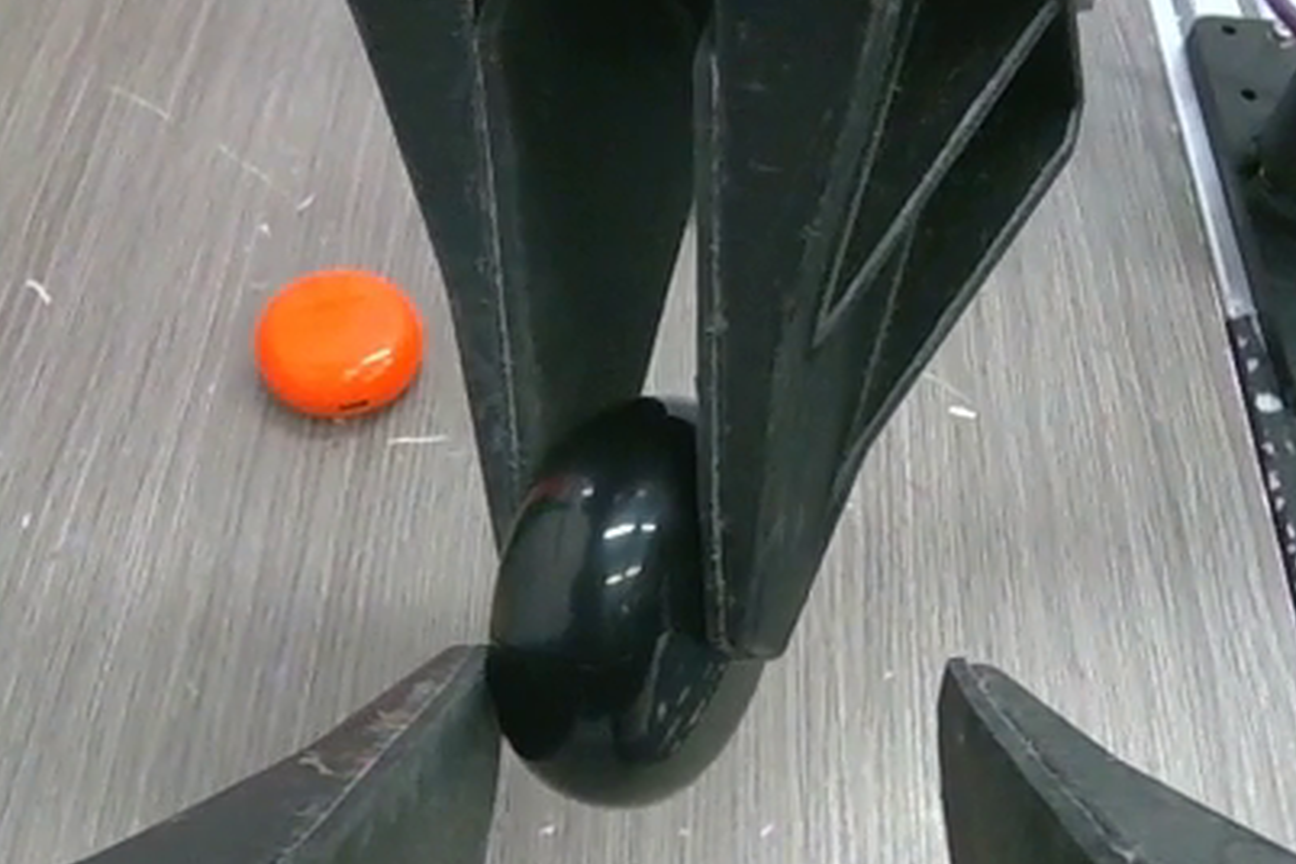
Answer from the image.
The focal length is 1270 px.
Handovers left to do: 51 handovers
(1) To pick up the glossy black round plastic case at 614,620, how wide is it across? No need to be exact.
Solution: Around 2 cm.
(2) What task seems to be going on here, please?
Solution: Passing an object between grippers
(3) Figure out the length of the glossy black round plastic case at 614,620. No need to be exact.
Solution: Around 4 cm.
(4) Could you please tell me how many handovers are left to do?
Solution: There are 51 handovers left to do.
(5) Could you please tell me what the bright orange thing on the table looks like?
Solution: It is a small, glossy, rounded case or puck-like object.
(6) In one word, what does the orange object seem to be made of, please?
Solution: Plastic
